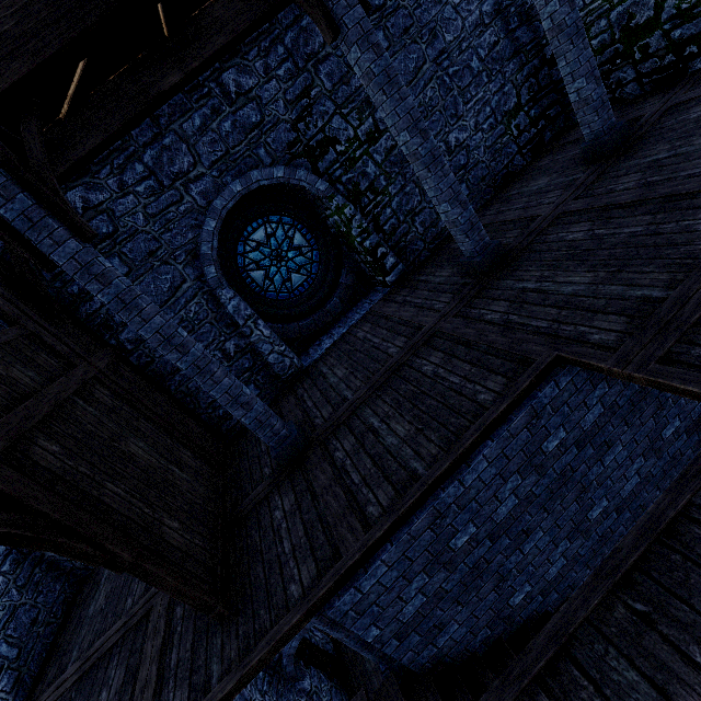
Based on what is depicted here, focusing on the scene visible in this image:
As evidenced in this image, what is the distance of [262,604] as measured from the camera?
3930 mm

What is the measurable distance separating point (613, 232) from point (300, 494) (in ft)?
18.5

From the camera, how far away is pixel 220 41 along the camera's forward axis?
18.9ft

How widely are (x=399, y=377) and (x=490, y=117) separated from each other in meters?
7.20

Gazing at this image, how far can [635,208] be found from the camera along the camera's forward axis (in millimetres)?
4859

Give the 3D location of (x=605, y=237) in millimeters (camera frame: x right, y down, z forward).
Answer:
(3516, -1565, 4840)

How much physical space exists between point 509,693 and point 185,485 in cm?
465

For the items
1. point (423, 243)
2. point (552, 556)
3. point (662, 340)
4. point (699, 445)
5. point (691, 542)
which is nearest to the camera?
point (691, 542)

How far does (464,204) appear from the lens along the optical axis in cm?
568

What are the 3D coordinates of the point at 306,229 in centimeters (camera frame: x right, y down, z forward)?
(-110, -301, 873)

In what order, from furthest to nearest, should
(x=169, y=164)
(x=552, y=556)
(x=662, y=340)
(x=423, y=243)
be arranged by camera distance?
(x=423, y=243), (x=169, y=164), (x=552, y=556), (x=662, y=340)

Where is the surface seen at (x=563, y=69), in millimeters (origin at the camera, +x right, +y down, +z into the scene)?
(3671, -4841, 6039)

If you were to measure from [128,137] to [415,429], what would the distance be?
277 inches

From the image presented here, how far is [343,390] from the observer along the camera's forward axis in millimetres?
6367

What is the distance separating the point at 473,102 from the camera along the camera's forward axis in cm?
824

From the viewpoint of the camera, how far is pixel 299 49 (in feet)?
22.5

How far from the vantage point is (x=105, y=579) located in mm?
6883

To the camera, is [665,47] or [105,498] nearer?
[105,498]

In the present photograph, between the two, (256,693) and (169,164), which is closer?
(169,164)

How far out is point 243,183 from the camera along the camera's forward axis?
6949mm

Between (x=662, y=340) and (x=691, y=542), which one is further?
(x=662, y=340)

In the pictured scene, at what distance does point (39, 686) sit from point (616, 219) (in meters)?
11.3

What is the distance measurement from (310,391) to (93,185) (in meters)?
5.43
